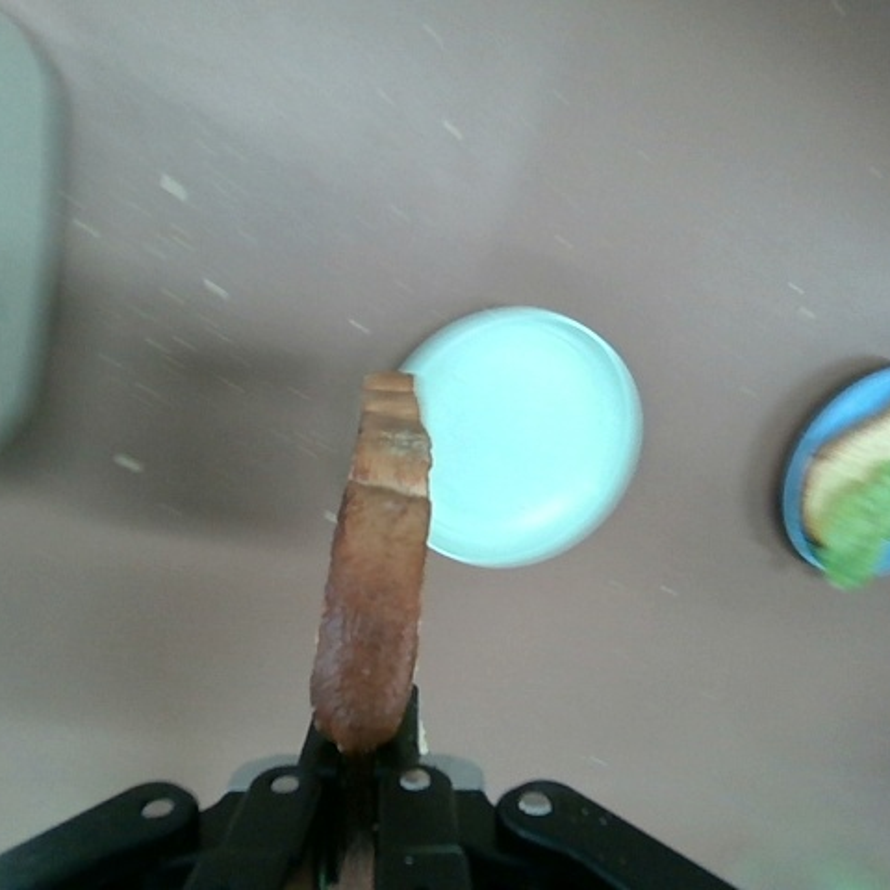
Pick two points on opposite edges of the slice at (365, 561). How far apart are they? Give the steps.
Physical span ~ 1.7 cm
Edge pixels: (332, 557), (422, 570)
Apparent span = sqrt((422 - 332)**2 + (570 - 557)**2) = 91 px
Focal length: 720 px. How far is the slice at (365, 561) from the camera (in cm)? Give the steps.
Distance from the camera = focal length * physical span / apparent span = 720 * 1.7 / 91 = 13.5 cm
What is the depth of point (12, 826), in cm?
57.3
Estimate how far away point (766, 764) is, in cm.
75.6
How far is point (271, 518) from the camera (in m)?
0.532
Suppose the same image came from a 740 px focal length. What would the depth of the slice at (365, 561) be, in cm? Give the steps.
Distance from the camera = focal length * physical span / apparent span = 740 * 1.7 / 91 = 13.8 cm
